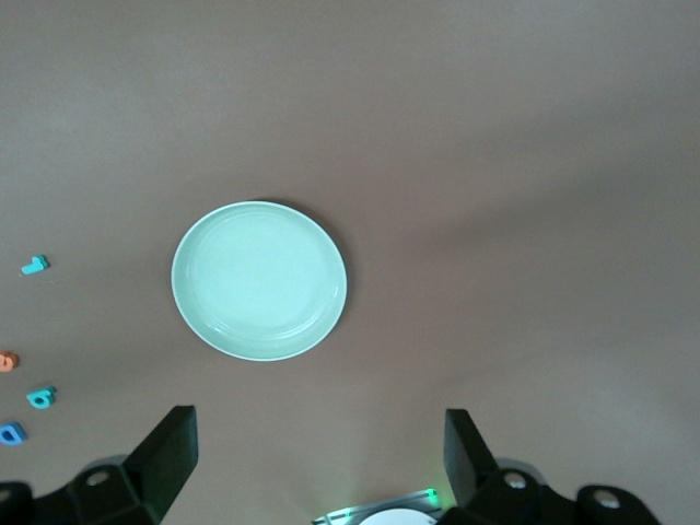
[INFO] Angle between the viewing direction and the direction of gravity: 21 degrees
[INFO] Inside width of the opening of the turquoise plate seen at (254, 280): 7.4 inches
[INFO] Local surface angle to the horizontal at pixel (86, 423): 0 degrees
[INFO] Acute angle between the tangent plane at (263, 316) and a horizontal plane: 2 degrees
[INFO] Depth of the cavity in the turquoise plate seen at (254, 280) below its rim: 0.7 inches
